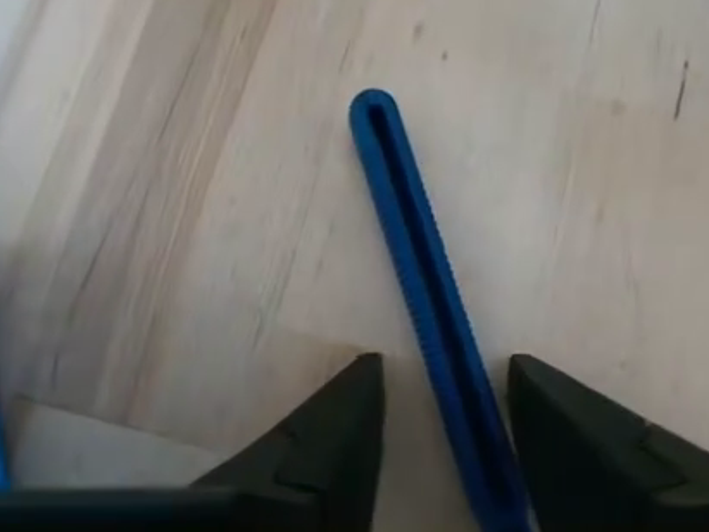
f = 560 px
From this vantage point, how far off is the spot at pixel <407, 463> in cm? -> roughly 10.1 cm
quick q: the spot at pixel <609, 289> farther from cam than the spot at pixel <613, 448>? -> yes
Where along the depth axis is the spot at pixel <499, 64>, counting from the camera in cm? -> roughly 11.4 cm
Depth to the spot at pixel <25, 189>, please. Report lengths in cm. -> roughly 11.3 cm
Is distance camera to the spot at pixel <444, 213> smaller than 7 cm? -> no
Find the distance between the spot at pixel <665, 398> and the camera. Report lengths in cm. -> roughly 10.1 cm
